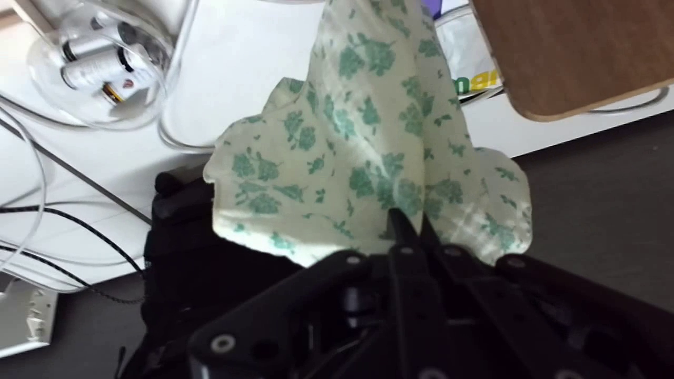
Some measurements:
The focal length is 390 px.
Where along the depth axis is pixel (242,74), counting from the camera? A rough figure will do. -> The camera is 47 centimetres from pixel (242,74).
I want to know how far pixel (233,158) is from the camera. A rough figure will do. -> Approximately 19 centimetres.
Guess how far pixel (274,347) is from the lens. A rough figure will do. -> 9 centimetres, roughly.
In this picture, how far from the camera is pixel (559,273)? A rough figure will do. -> Somewhere near 12 centimetres.
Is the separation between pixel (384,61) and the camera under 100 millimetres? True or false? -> false
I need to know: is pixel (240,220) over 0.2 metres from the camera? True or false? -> false
